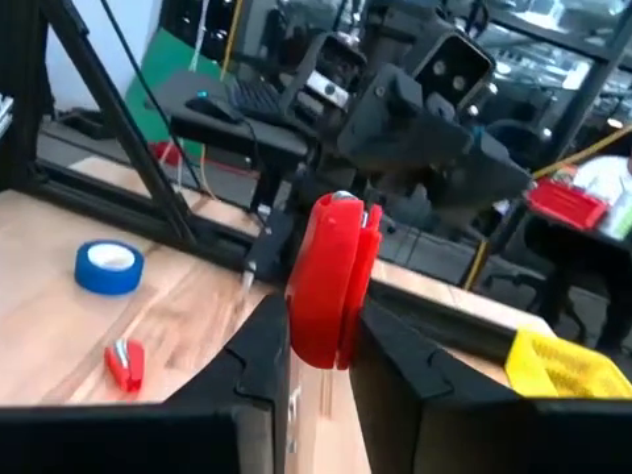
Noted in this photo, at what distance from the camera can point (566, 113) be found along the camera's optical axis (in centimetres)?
336.1

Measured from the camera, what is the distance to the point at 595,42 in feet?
10.584

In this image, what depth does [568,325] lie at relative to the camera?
2.906 m

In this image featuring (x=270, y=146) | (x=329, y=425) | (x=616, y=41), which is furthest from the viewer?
(x=616, y=41)

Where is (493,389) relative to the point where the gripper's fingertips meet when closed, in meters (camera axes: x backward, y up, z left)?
(0.046, -0.003, -0.024)

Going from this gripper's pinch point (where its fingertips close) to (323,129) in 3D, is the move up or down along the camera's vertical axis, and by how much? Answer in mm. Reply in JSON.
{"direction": "up", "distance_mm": 85}

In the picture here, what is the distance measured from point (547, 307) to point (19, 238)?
2.957m

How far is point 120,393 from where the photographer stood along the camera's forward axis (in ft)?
0.976

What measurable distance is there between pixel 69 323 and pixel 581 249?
2610 millimetres

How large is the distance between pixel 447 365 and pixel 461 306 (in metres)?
0.602

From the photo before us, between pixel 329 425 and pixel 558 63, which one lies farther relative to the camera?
pixel 558 63

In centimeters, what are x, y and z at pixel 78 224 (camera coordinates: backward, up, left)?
(-46.9, 1.4, 27.4)

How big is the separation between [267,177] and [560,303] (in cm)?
247.5

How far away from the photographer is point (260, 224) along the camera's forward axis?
0.641m

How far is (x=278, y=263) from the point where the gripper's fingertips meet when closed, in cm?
39.5

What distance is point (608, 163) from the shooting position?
215.6 cm

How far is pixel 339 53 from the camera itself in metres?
0.269

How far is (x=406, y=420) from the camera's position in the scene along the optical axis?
0.066 meters

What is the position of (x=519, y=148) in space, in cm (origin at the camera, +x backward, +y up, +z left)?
(-347.4, 69.8, -158.3)

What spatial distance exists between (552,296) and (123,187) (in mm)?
2804

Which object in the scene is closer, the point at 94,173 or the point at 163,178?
the point at 163,178

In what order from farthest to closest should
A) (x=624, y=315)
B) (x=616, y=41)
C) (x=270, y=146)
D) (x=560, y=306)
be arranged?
(x=616, y=41) → (x=560, y=306) → (x=624, y=315) → (x=270, y=146)

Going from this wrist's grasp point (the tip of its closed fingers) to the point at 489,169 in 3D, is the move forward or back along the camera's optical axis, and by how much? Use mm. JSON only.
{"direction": "forward", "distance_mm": 166}

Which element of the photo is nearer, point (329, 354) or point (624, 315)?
point (329, 354)

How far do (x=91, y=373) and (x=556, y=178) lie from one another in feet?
8.038

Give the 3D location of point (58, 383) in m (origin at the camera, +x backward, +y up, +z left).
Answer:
(-0.283, -0.103, 0.180)

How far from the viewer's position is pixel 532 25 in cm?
324.2
